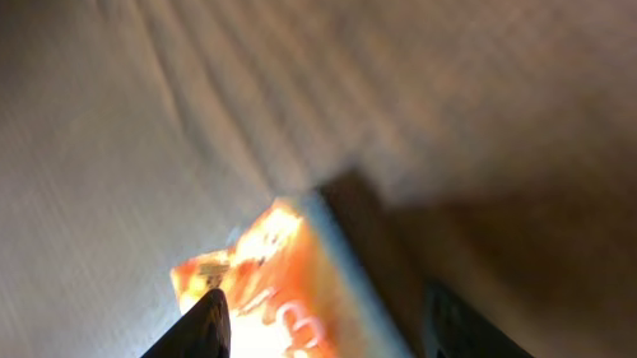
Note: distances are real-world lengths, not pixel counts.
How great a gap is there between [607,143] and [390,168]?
0.193 ft

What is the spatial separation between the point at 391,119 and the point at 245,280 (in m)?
0.070

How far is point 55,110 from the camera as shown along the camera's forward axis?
7.49 inches

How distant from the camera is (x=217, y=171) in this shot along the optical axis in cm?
15.6

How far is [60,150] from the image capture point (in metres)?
0.189

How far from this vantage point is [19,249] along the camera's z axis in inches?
7.83

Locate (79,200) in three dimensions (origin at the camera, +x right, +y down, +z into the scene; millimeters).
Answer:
(-107, 10, 184)

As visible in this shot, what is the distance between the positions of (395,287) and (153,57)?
130mm

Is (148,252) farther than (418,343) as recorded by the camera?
Yes

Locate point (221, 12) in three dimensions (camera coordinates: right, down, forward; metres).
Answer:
(-0.037, -0.064, 0.156)

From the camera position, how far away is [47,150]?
0.631ft

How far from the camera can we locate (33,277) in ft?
0.639

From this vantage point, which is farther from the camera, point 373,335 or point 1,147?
point 1,147

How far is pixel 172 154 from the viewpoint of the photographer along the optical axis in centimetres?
16.4

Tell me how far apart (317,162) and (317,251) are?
30 millimetres

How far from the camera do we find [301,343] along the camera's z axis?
0.409ft

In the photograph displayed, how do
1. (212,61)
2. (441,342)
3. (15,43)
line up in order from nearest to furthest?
(441,342), (212,61), (15,43)

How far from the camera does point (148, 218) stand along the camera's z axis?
0.169 m

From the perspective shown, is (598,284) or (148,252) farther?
(148,252)

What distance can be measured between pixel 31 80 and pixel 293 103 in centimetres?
14.3

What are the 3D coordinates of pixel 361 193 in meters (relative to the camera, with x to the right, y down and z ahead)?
(0.014, 0.004, 0.135)

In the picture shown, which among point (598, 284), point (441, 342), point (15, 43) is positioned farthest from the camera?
point (15, 43)

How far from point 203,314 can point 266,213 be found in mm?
71
